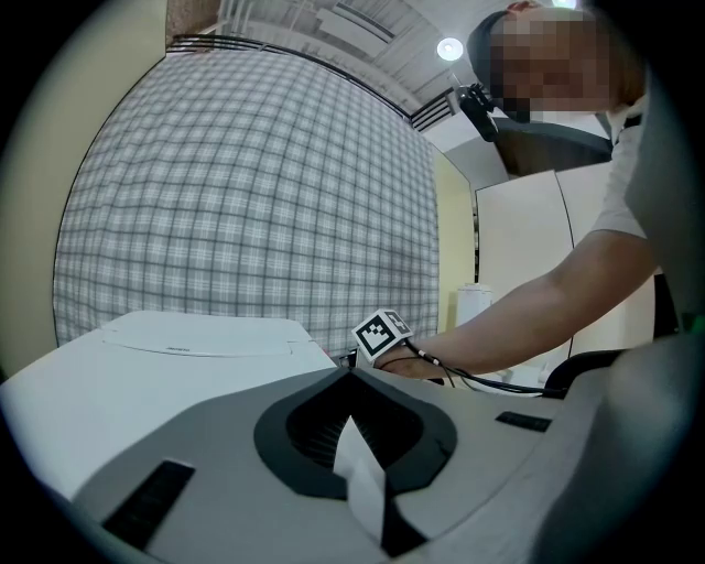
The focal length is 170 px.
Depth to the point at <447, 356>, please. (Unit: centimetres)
21.6
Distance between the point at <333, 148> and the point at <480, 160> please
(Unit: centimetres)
237.4
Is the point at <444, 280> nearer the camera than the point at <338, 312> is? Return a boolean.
False
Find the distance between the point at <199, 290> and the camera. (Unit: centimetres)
34.8
